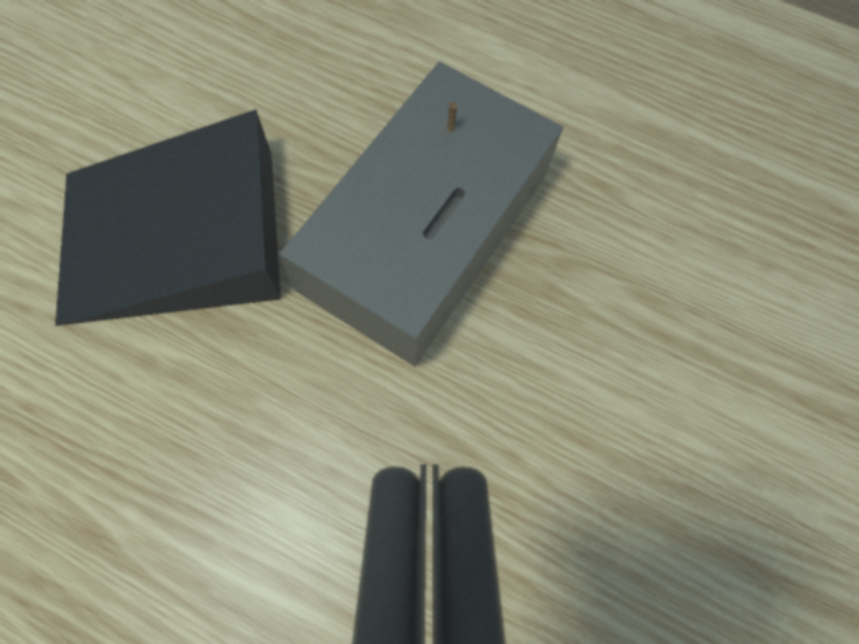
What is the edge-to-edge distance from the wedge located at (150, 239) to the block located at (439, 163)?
8 mm
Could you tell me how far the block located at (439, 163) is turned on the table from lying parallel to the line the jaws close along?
57°
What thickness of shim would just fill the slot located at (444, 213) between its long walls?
7 mm
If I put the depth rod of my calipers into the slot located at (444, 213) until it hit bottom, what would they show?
9 mm
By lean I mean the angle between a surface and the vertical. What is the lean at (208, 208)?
72°
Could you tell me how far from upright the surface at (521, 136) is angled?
90°
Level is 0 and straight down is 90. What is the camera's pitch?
69°
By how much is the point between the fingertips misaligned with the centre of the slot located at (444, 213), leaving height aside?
155 mm
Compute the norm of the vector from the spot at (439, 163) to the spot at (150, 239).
166 mm
